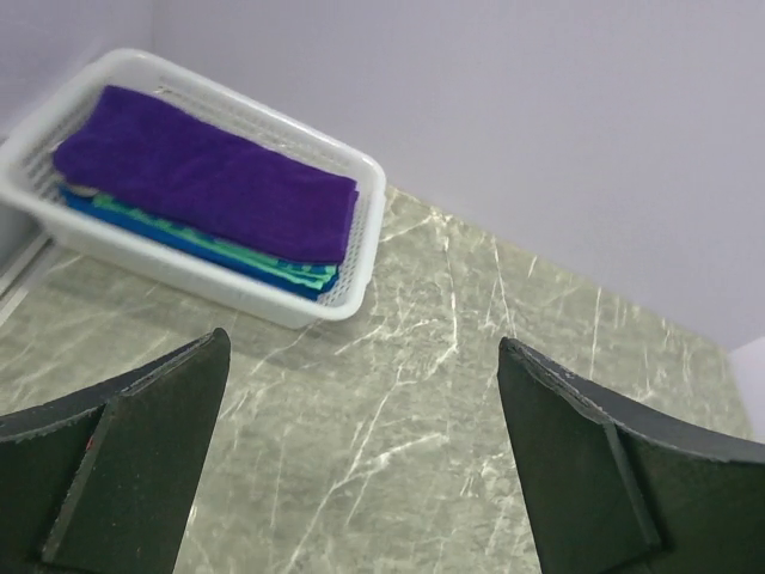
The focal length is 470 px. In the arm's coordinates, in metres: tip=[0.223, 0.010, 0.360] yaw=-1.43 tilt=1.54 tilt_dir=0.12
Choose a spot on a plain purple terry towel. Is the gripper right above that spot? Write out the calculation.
Plain purple terry towel: pixel (145, 152)
Spot straight below the gripper: (202, 531)
Error right in the image ≈ -0.147 m
Error up in the image ≈ 0.317 m
Image right, in the arm's axes = (cos(yaw), sin(yaw)) = (cos(-1.43), sin(-1.43)) = (0.140, -0.990)
Image up, in the arm's axes = (-sin(yaw), cos(yaw)) = (0.990, 0.140)
Move = error right × image right + error up × image up = -0.147 × (0.140, -0.990) + 0.317 × (0.990, 0.140) = (0.293, 0.190) m
Goal = tip + move = (0.223, 0.010) + (0.293, 0.190) = (0.516, 0.200) m
Distance to move = √(0.293² + 0.190²) = 0.349 m
Lined up (within 0.02 m)? 0.349 ≥ 0.02, so no
